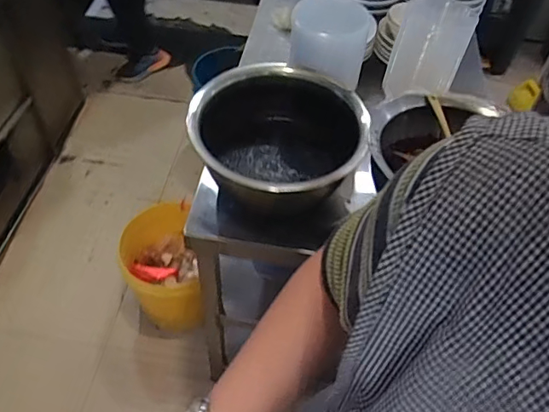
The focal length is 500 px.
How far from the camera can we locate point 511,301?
0.199 m

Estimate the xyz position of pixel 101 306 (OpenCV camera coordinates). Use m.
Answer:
(-0.539, 0.313, 1.576)

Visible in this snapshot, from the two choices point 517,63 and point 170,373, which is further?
point 517,63

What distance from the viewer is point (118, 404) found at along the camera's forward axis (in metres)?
1.452

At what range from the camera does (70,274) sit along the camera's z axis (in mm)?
1624

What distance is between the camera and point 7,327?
4.971 ft

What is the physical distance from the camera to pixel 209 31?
8.268 feet

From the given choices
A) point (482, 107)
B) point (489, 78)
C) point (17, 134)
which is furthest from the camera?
point (489, 78)

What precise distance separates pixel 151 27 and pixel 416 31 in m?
1.751

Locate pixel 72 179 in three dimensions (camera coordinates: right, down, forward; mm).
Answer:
(-745, -99, 1865)

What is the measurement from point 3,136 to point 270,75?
1.067m

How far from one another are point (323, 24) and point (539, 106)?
84.3cm

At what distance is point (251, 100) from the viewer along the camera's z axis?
0.959m

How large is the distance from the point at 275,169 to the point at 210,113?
16.5 centimetres

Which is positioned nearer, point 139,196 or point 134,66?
point 139,196

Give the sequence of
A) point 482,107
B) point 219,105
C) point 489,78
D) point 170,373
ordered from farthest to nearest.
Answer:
point 489,78 → point 170,373 → point 219,105 → point 482,107

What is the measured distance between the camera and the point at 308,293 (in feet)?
1.452

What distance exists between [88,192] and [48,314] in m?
0.479

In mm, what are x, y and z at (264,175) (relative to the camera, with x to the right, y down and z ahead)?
(-18, -54, 907)

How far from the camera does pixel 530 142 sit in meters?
0.206

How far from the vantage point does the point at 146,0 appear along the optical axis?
7.370 feet

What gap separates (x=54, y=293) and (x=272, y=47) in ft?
3.333

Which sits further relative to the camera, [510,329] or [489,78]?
[489,78]
